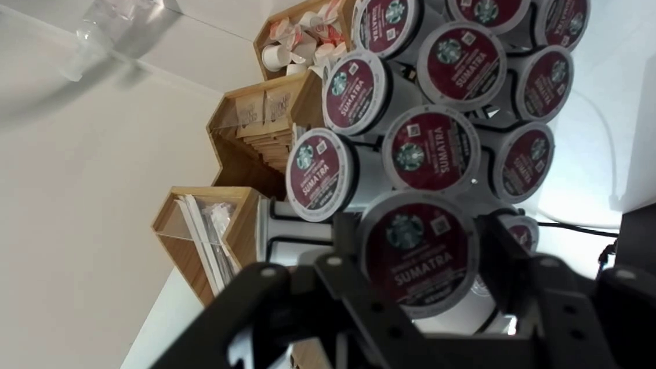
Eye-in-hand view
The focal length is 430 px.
**In this picture, how far from the camera is point [255, 24]?
(A) 1.182 meters (B) 0.633 meters (C) 2.207 meters**
B

**How much further away from here is point [186, 170] than point [538, 317]?
(A) 0.904 meters (B) 0.303 meters (C) 0.524 meters (D) 1.562 meters**
C

**what depth is point [59, 172] at
(A) 0.583 meters (B) 1.094 meters**
A

**Tell me the distance from the viewpoint to point [265, 187].
(A) 0.081 meters (B) 0.157 meters (C) 0.591 meters (D) 0.305 meters**
C

**Length of the straight line joining point [59, 172] and point [297, 14]?
(A) 0.174 meters (B) 0.382 meters**
B

**So how far away from us is point [152, 317] in this picture?
(A) 1.127 meters (B) 0.539 meters**
B

